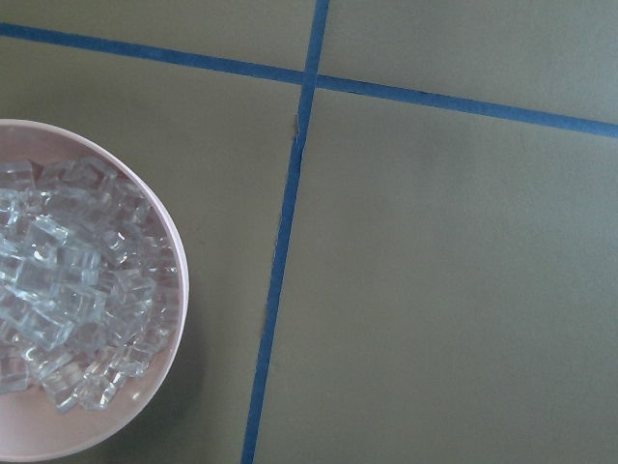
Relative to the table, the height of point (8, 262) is 6.0 centimetres.
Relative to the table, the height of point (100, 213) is 5.4 centimetres.
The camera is 35.4 centimetres above the table.
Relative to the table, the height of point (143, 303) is 5.5 centimetres.
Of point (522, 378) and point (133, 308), point (522, 378) is lower.
